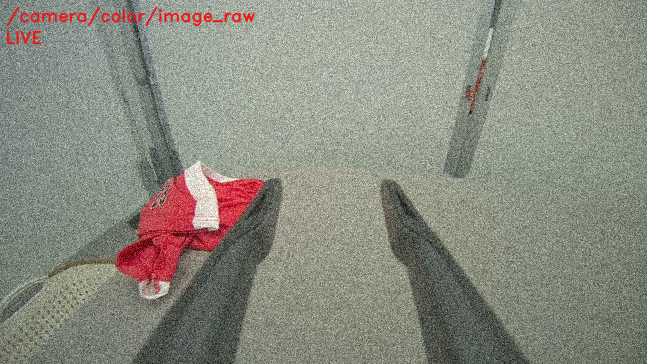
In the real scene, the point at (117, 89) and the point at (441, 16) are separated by 36.9 inches, point to point.
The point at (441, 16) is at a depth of 23.3 inches.
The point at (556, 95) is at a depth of 24.0 inches.
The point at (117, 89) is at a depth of 28.9 inches.
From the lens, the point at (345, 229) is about 12.8 inches away.
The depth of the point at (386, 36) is 25.0 inches.
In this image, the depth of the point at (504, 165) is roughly 28.1 inches.
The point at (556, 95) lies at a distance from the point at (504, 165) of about 8.5 inches.
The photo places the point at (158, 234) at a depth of 11.4 inches.
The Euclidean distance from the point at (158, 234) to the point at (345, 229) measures 8.9 inches.
